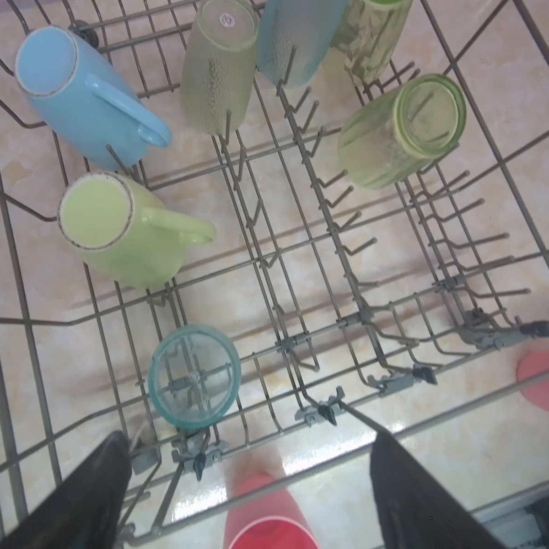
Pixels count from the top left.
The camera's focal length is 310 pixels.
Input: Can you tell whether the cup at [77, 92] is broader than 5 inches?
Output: no
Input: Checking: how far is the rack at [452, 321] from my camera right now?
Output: 14 inches
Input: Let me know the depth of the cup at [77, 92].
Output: 10 inches
